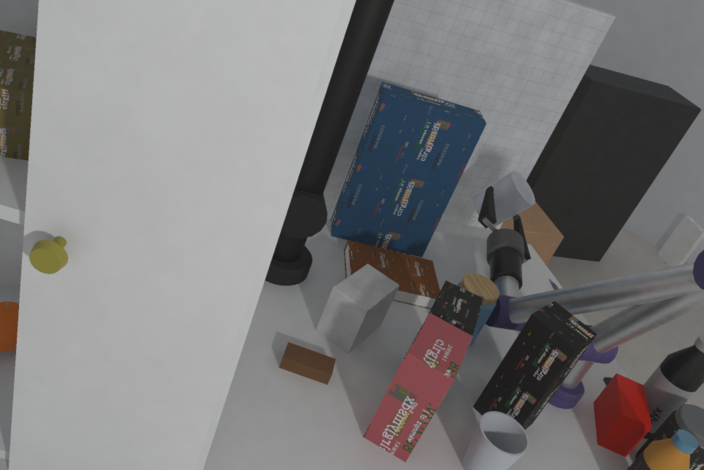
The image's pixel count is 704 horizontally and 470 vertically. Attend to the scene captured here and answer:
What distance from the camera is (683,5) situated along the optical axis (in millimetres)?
3251

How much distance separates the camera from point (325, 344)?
1.008m

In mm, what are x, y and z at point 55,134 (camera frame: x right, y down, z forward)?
(-215, -73, 472)

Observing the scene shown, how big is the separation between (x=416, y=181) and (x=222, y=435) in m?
0.592

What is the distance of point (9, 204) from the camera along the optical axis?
0.529 m

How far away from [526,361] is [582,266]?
8.058 feet

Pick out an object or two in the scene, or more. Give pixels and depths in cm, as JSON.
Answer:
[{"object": "box", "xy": [536, 364], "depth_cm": 90.8}, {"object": "block", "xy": [621, 415], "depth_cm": 98.7}]

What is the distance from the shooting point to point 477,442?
860mm

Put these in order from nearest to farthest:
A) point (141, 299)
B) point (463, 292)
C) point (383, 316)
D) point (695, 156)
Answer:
point (141, 299)
point (463, 292)
point (383, 316)
point (695, 156)

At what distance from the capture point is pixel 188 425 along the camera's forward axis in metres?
0.635

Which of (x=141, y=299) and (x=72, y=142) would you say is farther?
(x=141, y=299)

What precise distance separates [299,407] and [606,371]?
61.5cm

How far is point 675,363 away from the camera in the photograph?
1.015 meters

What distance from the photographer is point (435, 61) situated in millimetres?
1307

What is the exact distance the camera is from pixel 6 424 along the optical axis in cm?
71.8

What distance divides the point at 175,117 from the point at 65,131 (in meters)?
0.083

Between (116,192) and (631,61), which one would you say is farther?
(631,61)

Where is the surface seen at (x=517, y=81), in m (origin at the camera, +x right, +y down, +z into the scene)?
(0.352, -0.325, 1.386)
